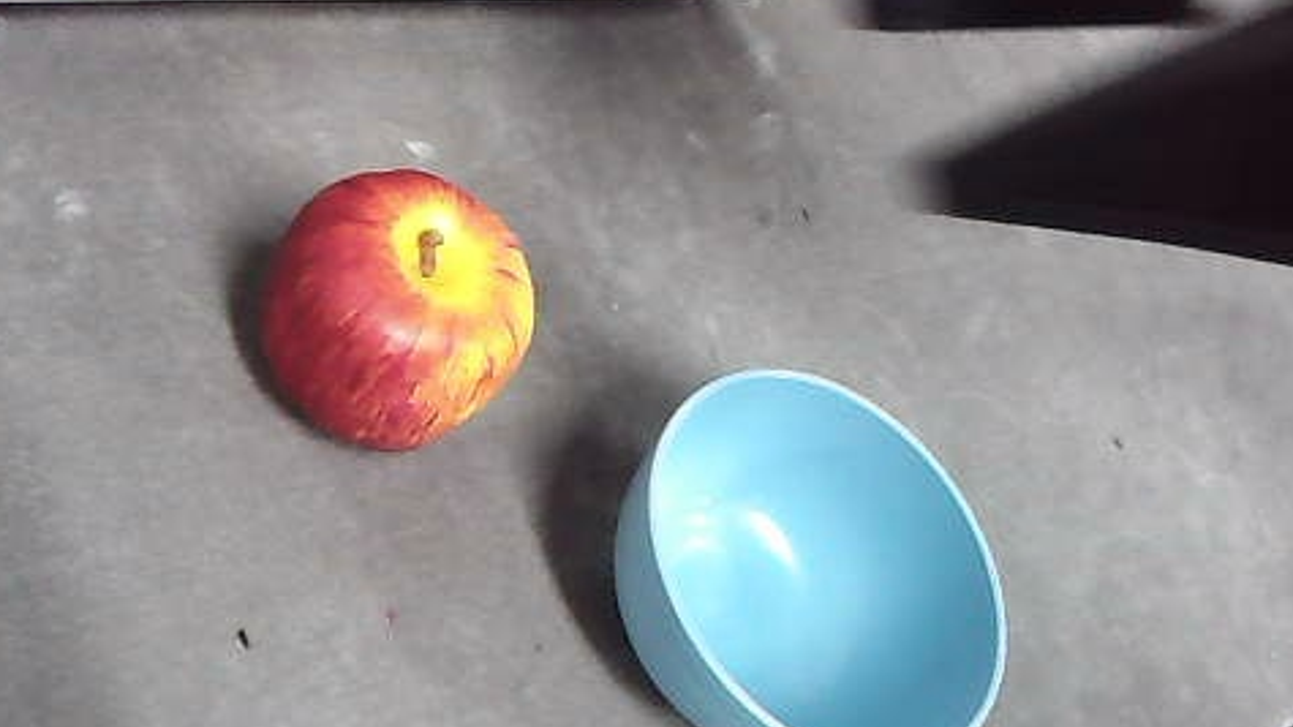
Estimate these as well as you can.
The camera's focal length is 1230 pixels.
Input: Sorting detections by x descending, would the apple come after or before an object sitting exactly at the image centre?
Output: after
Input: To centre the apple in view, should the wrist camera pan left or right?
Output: left
